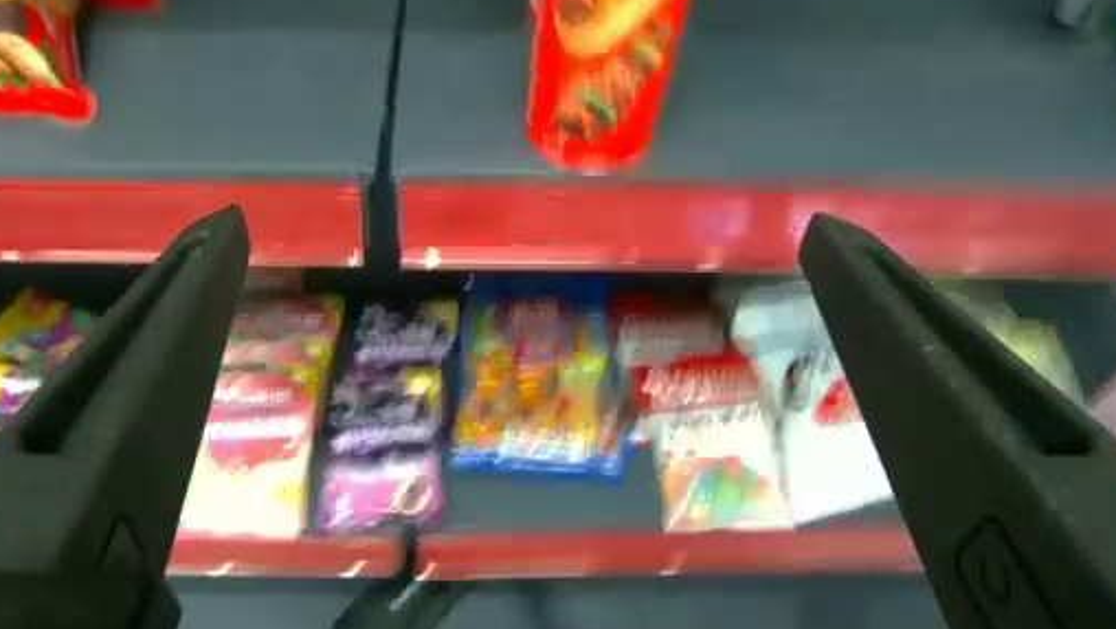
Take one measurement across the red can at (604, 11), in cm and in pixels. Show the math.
Physical size ~ 6.6 cm
Edges: (532, 6), (686, 18)
Size in the image = sqrt((686 - 532)**2 + (18 - 6)**2) = 154 px
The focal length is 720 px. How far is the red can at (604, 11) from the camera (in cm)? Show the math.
Distance = focal length * physical size / size in the image = 720 * 6.6 / 154 = 30.9 cm
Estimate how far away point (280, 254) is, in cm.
35.8
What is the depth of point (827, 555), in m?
0.680
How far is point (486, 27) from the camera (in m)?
0.454
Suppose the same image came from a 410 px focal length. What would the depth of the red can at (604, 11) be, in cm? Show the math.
Distance = focal length * physical size / size in the image = 410 * 6.6 / 154 = 17.6 cm
